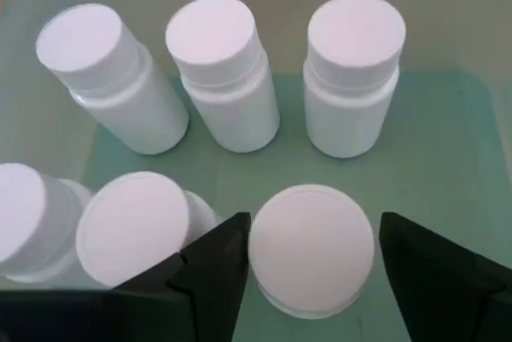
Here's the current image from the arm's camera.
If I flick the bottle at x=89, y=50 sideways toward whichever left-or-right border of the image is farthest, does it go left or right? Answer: right
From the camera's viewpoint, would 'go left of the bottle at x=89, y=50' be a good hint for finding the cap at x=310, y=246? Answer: no
